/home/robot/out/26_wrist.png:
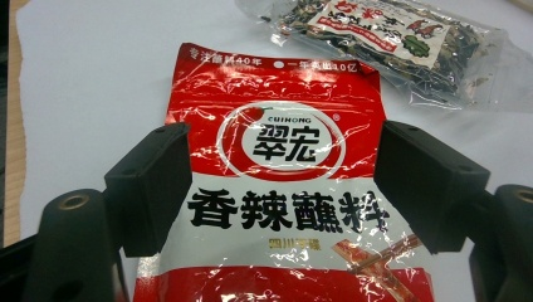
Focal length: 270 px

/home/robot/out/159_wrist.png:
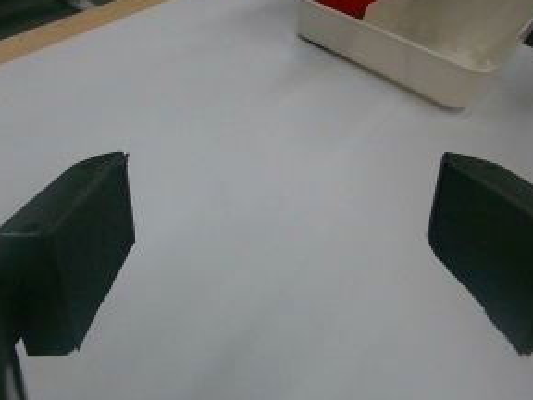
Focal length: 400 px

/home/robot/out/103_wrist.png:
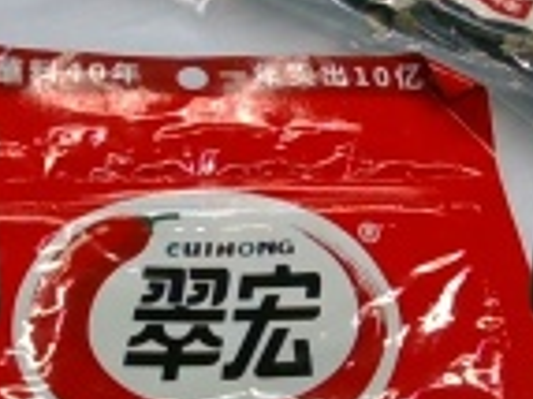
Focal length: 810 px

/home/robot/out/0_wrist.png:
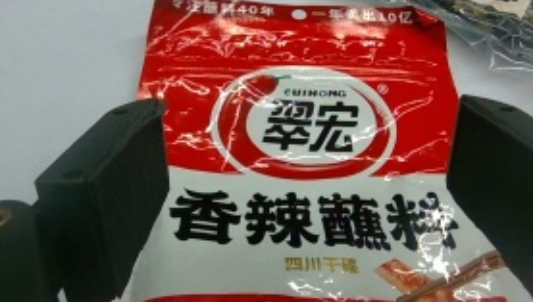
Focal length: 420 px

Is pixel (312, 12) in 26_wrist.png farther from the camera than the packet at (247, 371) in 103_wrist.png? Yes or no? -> Yes.
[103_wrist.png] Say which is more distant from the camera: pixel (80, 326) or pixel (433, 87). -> pixel (433, 87)
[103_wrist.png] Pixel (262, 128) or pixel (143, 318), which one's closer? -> pixel (143, 318)
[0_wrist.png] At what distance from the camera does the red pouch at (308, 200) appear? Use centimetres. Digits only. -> 16.9
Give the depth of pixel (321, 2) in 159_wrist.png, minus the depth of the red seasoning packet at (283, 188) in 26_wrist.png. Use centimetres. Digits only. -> 26.3
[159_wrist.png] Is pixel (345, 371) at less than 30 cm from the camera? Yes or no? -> Yes.
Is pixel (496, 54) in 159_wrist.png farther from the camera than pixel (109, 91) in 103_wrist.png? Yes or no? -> Yes.
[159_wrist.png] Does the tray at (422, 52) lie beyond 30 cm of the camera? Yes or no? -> Yes.
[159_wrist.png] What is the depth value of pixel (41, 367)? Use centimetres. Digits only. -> 21.0
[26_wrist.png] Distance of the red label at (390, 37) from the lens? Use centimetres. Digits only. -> 24.9
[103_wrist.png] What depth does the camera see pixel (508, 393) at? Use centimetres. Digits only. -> 18.0
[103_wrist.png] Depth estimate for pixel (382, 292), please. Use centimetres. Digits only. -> 19.0
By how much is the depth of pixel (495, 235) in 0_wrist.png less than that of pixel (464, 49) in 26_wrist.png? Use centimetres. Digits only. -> 16.8
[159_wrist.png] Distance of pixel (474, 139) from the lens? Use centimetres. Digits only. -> 38.4
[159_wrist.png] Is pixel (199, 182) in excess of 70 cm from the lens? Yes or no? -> No.
